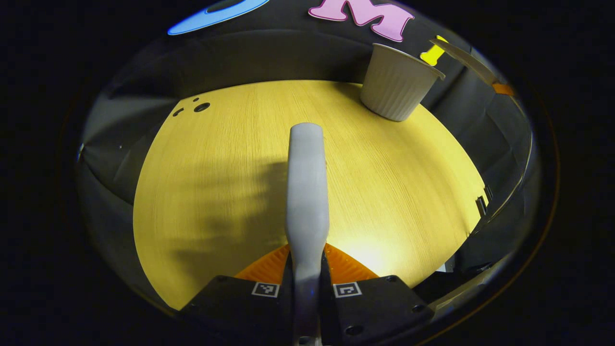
How far away from the viewer does the tabletop located at <216, 192> sit?
[A] 0.473m [B] 0.215m
Answer:
B
How far away from the viewer does the ribbed garbage bin located at <396, 84> sit?
[A] 0.572m [B] 0.268m
Answer:
B
How much more depth does point <417, 177> have than the broom located at <307, 192>?
[A] 0.085m [B] 0.159m
Answer:
B
Which one's nearer, point <254, 123> or point <251, 193>?
[A] point <254, 123> [B] point <251, 193>
Answer:
B
Work out how far point <416, 171> is from the ribbed garbage bin located at <396, 84>.
[A] 0.968m [B] 0.248m [C] 0.490m
Answer:
B
Quick one: depth of point <238, 122>?
[A] 0.480m [B] 0.310m
Answer:
B
